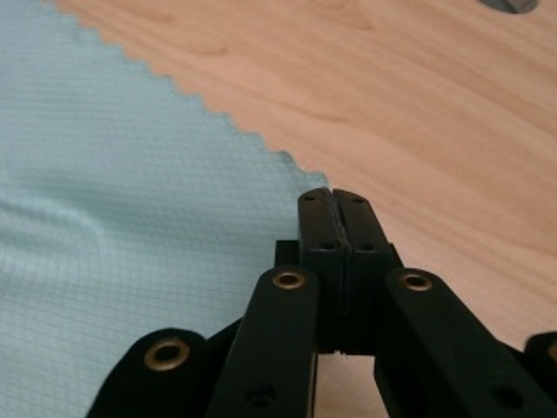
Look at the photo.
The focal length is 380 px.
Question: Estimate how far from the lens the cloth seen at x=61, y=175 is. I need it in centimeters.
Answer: 12.4 centimeters.

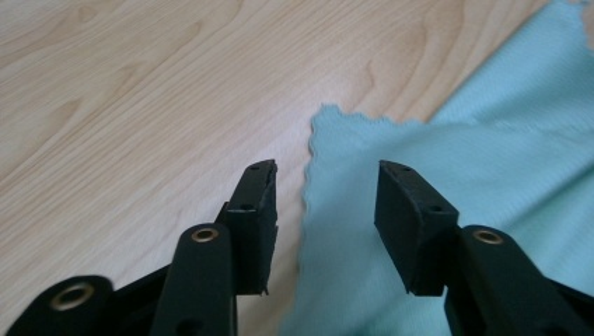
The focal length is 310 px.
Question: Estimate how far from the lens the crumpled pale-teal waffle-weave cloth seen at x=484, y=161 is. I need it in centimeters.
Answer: 15.1 centimeters.

